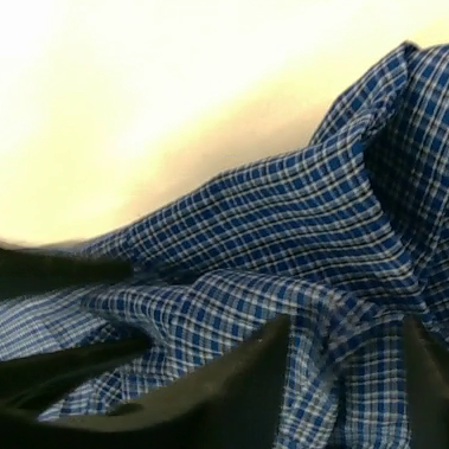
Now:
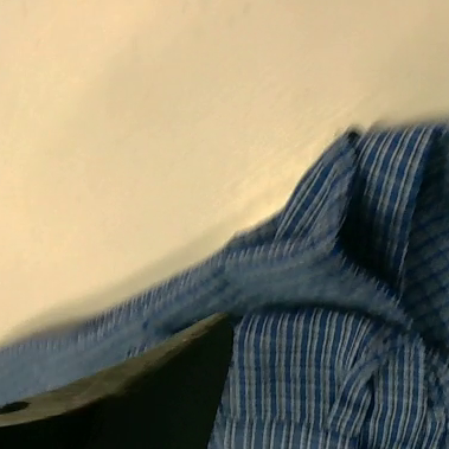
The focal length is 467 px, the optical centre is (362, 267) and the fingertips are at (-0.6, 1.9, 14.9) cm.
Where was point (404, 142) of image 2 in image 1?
out of view
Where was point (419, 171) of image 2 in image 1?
out of view
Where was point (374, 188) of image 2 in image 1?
[427, 105]
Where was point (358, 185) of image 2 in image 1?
[407, 99]
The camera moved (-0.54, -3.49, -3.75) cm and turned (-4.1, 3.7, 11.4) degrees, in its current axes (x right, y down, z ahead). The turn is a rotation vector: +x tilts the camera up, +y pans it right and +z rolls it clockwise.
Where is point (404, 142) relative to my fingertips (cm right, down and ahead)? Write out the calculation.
Match in image 1: out of view, so can't triangulate
Depth: about 17.8 cm
Right of the camera = (x - centre x) * depth / focal length = (404 - 362) * 17.8 / 467 = 1.6 cm
Down from the camera = (y - centre y) * depth / focal length = (142 - 267) * 17.8 / 467 = -4.8 cm
From the fingertips = (right, down, depth) - fingertips = (1.6, -4.8, 17.8) - (-0.6, 1.9, 14.9) = (2.2, -6.7, 2.9) cm
Is that point where the fingertips would close? no
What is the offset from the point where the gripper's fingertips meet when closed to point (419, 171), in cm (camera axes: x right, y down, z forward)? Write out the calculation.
Match in image 1: out of view, so can't triangulate
Depth: about 17.7 cm
Right of the camera = (x - centre x) * depth / focal length = (419 - 362) * 17.7 / 467 = 2.2 cm
Down from the camera = (y - centre y) * depth / focal length = (171 - 267) * 17.7 / 467 = -3.6 cm
From the fingertips = (right, down, depth) - fingertips = (2.2, -3.6, 17.7) - (-0.6, 1.9, 14.9) = (2.8, -5.5, 2.8) cm
Is that point where the fingertips would close? no
